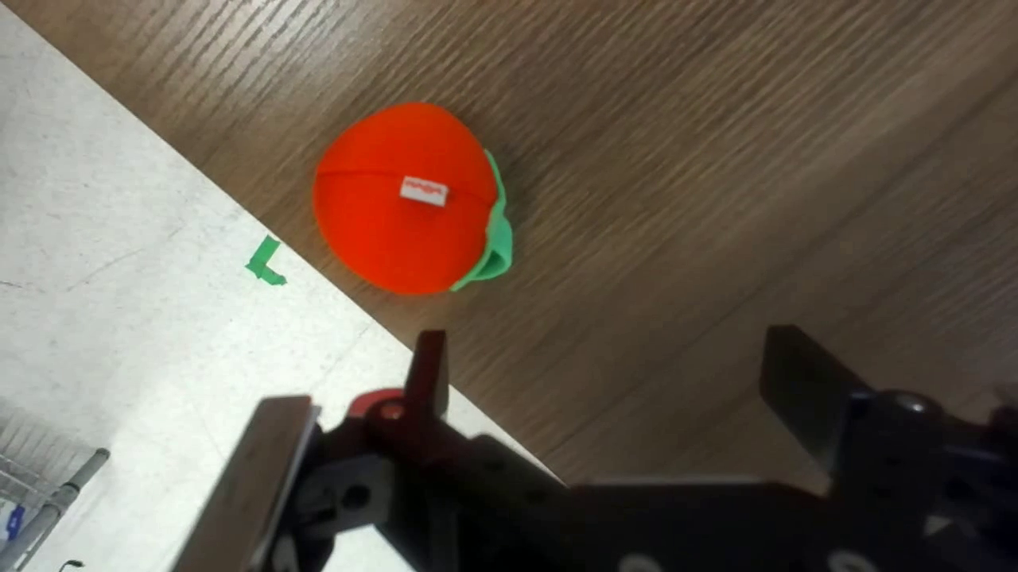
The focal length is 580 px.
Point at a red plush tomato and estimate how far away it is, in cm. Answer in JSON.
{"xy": [398, 222], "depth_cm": 14.7}
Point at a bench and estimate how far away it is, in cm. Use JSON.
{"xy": [676, 199], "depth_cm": 19.4}
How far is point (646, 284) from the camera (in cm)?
20.5
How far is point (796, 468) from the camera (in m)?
0.232
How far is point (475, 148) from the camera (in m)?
0.153
